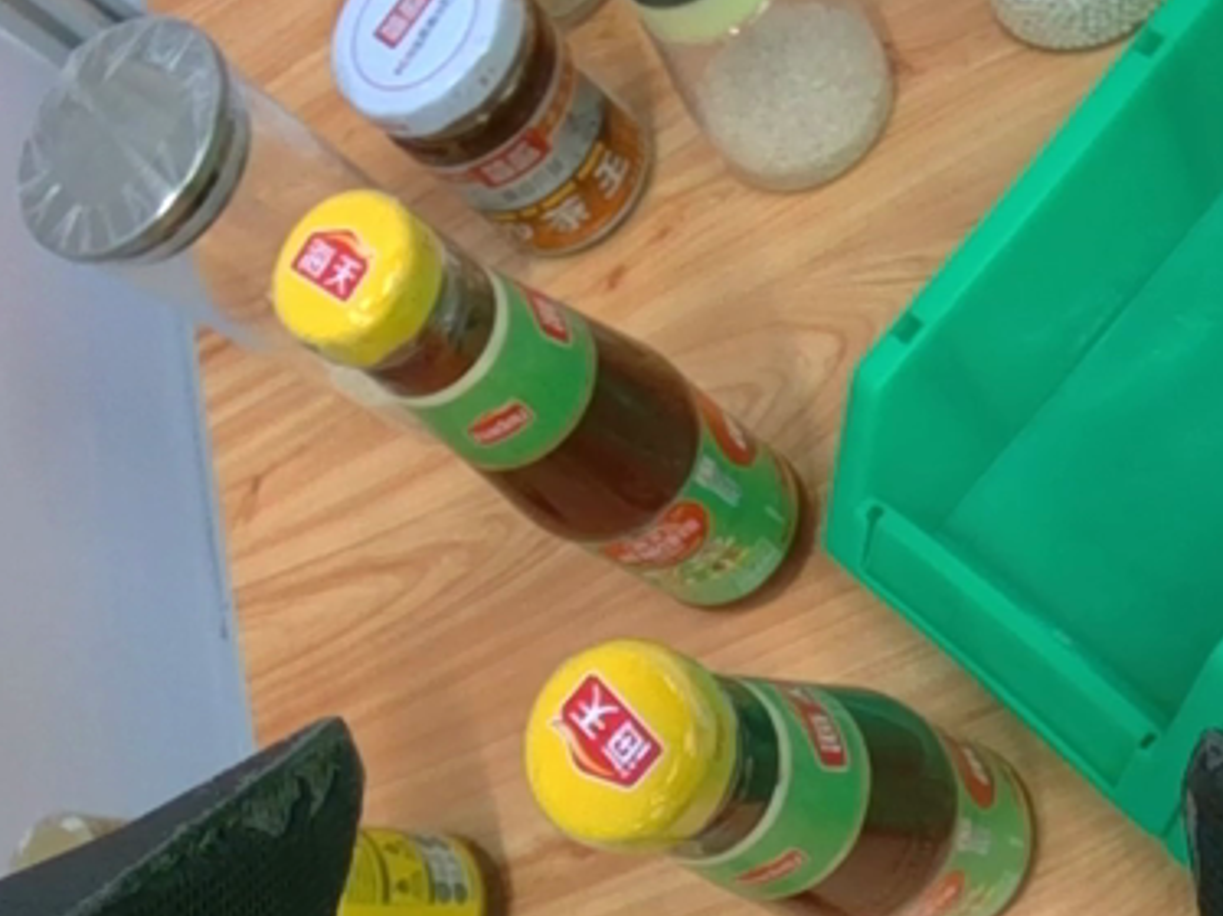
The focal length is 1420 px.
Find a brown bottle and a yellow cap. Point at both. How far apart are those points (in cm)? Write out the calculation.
Brown bottle: pixel (547, 400), depth ≈ 30.6 cm
Yellow cap: pixel (364, 263), depth ≈ 26.4 cm
Gap across the image ≈ 3.4 cm
Depth gap = 30.6 - 26.4 = 4.2 cm
Distance = √(gap across the image² + depth gap²) = √(3.4² + 4.2²) = 5.4 cm
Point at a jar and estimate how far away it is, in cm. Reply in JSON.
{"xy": [750, 11], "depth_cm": 39.1}
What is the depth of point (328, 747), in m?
0.139
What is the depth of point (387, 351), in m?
0.273
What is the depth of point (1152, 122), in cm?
35.0
